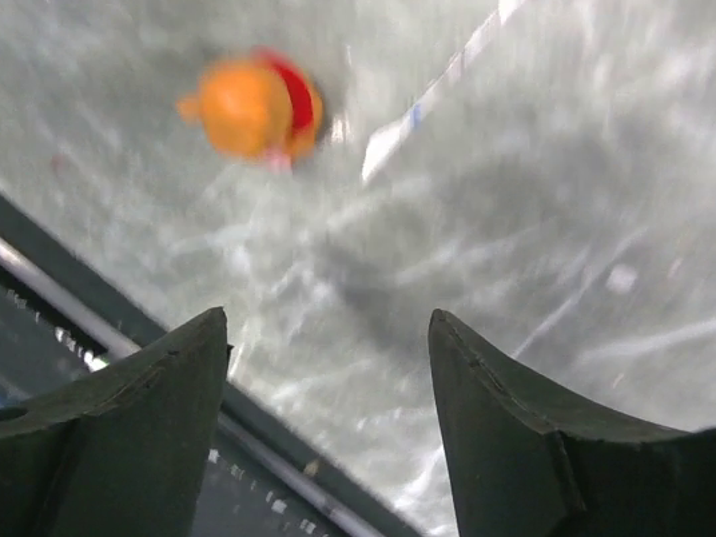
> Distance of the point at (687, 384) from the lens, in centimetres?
The camera's distance to the point at (687, 384) comes out to 17.8 centimeters.
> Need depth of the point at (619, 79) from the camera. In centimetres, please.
The distance between the lens and the point at (619, 79) is 14.8 centimeters.
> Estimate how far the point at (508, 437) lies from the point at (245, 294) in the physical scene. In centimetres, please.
The vector from the point at (245, 294) to the point at (508, 437) has a length of 14.3 centimeters.
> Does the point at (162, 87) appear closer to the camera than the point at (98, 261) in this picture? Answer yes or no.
yes
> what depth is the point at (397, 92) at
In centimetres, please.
The distance from the camera to the point at (397, 92) is 16.2 centimeters.
